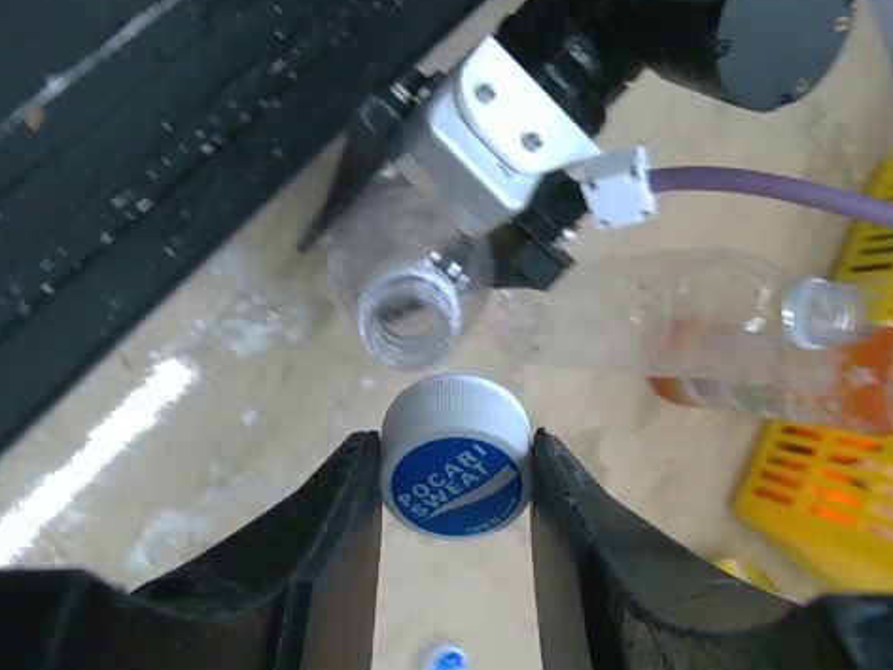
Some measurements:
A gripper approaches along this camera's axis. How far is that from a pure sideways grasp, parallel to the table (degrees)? 57 degrees
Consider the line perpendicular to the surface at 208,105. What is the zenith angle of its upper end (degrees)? 0 degrees
